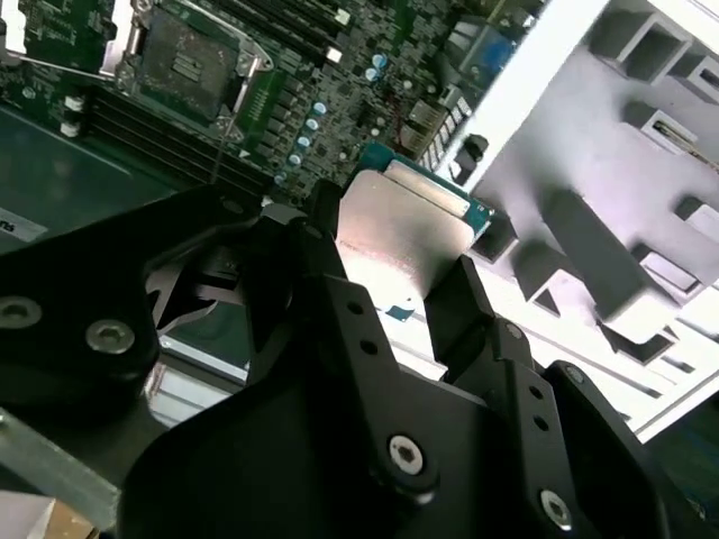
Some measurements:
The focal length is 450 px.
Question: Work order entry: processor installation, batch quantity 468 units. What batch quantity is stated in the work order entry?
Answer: 468 units.

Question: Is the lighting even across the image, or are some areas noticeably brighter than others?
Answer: Uneven, with some overexposed bright areas.

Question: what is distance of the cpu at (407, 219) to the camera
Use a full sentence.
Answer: The distance between the lens and the cpu at (407, 219) is 14.0cm.

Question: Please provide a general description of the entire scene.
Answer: A black mechanical gripper holds a processor with a silvery metal lid near the centre of the view. A green circuit board with a processor socket and memory slots lies at the upper left. A pale fixture with several raised blocks and openings occupies the right side.

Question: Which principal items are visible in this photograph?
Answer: A black robotic gripper, a processor, a green circuit board with memory slots and a pale fixture with raised blocks are visible.

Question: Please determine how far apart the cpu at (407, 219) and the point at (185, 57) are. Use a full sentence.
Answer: The 3D distance between the cpu at (407, 219) and the point at (185, 57) comes to 24.1cm.

